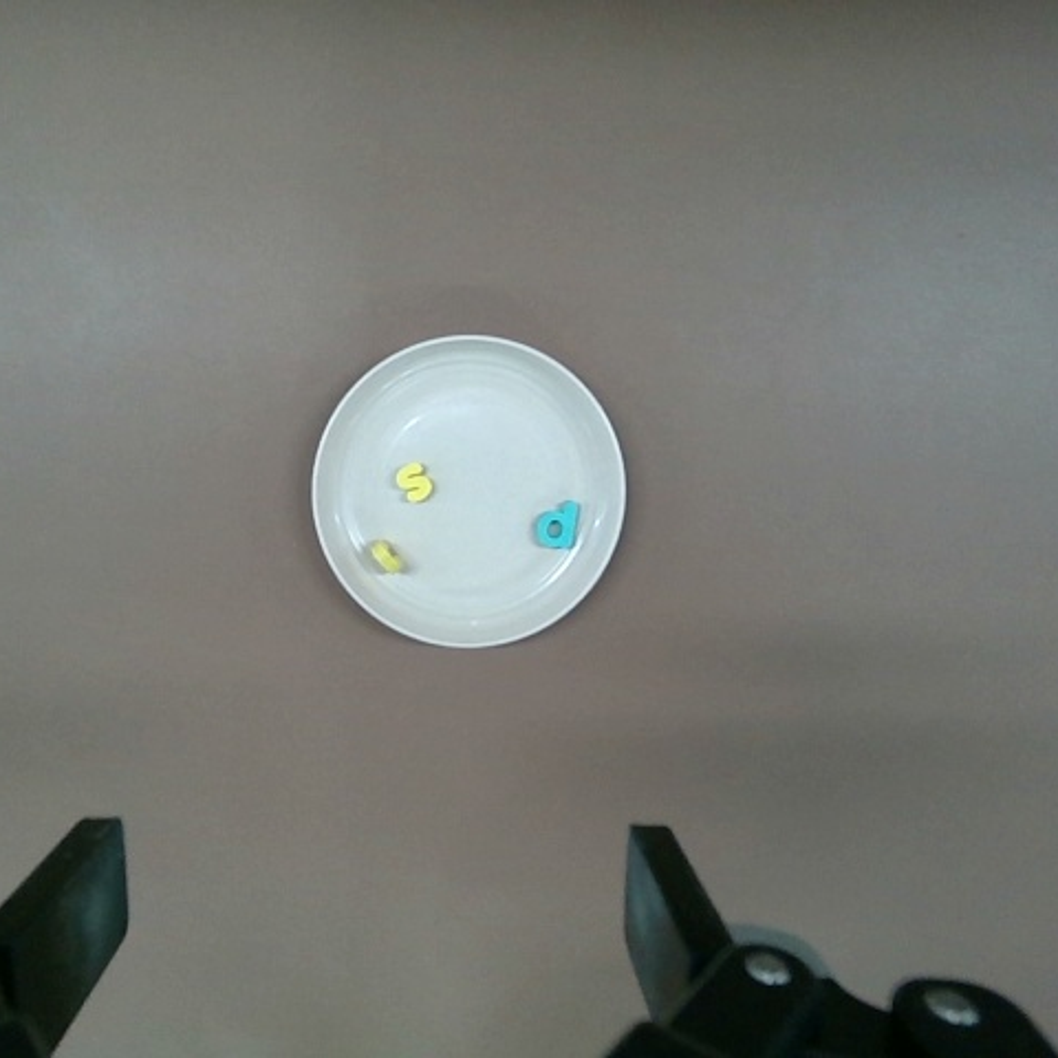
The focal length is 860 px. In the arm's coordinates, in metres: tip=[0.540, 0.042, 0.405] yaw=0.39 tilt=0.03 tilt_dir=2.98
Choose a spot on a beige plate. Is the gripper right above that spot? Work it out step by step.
Beige plate: at (479, 422)
Going straight down, the gripper lands at: (434, 562)
Error right in the picture ≈ 0.030 m
Error up in the picture ≈ 0.091 m
Picture right, in the arm's axes = (cos(yaw), sin(yaw)) = (cos(0.39), sin(0.39)) = (0.925, 0.380)
Picture up, in the arm's axes = (-sin(yaw), cos(yaw)) = (-0.380, 0.925)
Move = error right · picture right + error up · picture up = 0.030 · (0.925, 0.380) + 0.091 · (-0.380, 0.925) = (-0.007, 0.096) m
Goal = tip + move = (0.540, 0.042) + (-0.007, 0.096) = (0.533, 0.138) m
Distance to move = √((-0.007)² + 0.096²) = 0.096 m
Lined up (within 0.02 m)? 0.096 ≥ 0.02, so no
